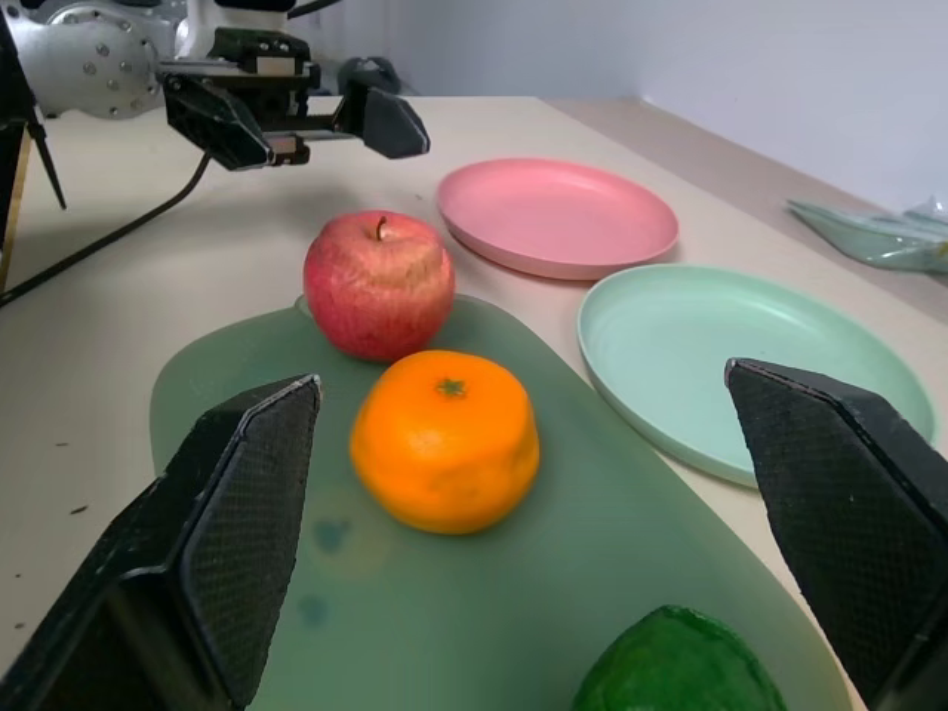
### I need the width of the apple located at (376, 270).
The apple located at (376, 270): about 7.4 cm.

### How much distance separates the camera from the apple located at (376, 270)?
Roughly 27.3 cm from the viewpoint.

